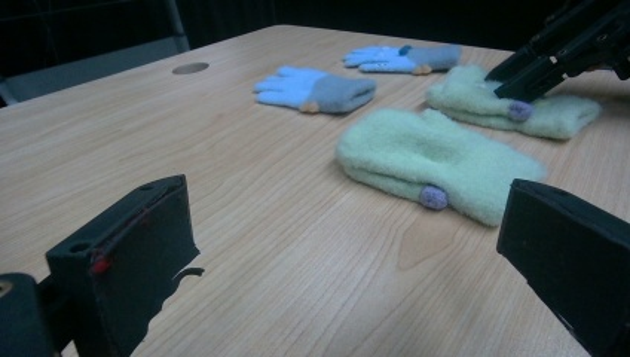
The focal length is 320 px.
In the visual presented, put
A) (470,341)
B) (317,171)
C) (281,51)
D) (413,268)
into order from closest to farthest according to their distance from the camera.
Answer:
(470,341) < (413,268) < (317,171) < (281,51)

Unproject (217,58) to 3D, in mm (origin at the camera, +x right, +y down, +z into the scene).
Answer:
(-141, -175, 471)

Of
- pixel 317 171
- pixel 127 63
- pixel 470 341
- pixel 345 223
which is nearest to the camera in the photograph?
pixel 470 341

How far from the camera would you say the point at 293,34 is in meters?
0.549

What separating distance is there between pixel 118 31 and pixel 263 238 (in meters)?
1.906

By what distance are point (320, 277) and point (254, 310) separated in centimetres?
3.3

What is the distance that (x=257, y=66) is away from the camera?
425mm

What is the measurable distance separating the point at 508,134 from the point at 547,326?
159mm

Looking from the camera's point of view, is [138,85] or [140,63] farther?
[140,63]

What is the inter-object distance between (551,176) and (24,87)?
1.803m

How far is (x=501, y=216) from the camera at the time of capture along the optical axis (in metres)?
0.163

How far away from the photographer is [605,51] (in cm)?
21.2

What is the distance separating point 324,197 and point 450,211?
0.074m

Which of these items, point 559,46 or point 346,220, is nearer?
point 346,220

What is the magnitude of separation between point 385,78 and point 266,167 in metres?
0.196

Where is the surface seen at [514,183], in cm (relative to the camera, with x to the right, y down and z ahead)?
(5.5, 0.2, 8.8)

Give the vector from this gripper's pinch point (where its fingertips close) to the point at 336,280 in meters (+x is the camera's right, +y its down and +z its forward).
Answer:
(0.000, 0.041, 0.038)

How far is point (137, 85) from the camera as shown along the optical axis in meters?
0.405

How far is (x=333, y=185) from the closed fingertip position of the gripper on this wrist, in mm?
97

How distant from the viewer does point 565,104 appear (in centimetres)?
24.2

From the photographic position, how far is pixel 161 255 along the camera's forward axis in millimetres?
76

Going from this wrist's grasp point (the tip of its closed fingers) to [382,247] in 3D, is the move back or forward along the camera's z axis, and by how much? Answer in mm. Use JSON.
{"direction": "forward", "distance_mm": 52}

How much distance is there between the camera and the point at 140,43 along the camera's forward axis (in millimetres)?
1717

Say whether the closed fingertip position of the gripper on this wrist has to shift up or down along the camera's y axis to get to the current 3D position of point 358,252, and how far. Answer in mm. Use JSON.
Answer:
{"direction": "down", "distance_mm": 31}

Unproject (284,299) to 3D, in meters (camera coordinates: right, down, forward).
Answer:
(-0.013, 0.055, 0.145)

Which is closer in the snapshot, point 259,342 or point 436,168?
point 259,342

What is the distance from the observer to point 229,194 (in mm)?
210
